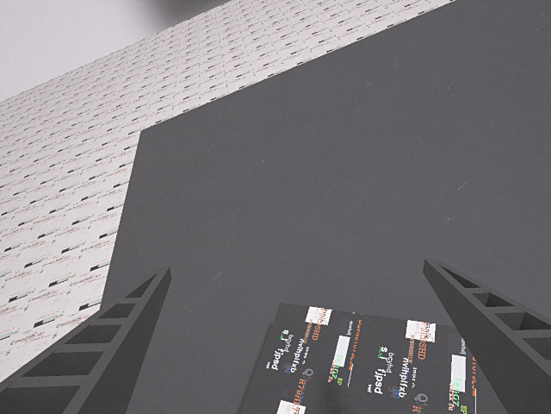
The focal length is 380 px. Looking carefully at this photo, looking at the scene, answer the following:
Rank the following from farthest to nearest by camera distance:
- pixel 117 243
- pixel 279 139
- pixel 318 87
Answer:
1. pixel 318 87
2. pixel 279 139
3. pixel 117 243

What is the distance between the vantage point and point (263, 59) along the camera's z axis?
2520mm

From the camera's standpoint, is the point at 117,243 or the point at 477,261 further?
the point at 117,243

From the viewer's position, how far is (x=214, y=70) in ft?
8.841

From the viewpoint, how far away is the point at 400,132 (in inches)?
14.95

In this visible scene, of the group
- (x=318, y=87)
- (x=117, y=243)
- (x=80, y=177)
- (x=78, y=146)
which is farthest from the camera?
(x=78, y=146)

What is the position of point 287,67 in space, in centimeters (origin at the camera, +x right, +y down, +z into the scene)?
(7.5, -84.0, 229.8)

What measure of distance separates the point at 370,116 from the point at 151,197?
0.269 m

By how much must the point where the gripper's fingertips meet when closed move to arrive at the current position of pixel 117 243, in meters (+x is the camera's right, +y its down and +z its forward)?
(-0.176, 0.019, 0.284)

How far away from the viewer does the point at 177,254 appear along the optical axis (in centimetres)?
36.1

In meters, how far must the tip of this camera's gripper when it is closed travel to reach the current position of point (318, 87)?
0.425

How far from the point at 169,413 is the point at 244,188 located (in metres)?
0.219

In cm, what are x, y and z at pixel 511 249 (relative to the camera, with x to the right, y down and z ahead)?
(15.7, 2.8, 25.2)

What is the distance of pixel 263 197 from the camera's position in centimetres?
38.0

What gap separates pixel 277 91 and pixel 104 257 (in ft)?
4.232

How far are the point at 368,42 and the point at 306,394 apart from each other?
503 mm

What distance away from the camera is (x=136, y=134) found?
2.343m

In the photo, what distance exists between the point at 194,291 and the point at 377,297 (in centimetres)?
15.2

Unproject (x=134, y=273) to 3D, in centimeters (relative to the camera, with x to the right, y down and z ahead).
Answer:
(-13.4, 6.4, 36.3)

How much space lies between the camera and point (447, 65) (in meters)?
0.439

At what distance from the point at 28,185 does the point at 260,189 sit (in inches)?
97.05

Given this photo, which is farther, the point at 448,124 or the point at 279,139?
the point at 279,139

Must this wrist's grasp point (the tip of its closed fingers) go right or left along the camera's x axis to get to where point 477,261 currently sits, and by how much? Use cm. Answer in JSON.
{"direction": "right", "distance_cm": 12.8}

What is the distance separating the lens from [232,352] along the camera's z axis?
0.877 ft

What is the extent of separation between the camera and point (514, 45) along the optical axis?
16.62 inches

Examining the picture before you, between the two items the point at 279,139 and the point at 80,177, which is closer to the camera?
the point at 279,139
